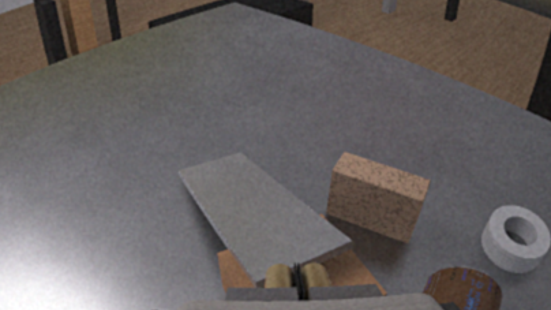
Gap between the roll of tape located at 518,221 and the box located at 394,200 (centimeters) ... 5.9
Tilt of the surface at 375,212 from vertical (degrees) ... 0
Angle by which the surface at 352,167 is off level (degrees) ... 1
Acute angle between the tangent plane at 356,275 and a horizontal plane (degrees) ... 0
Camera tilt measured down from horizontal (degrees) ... 39
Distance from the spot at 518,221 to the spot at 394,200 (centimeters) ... 12.3
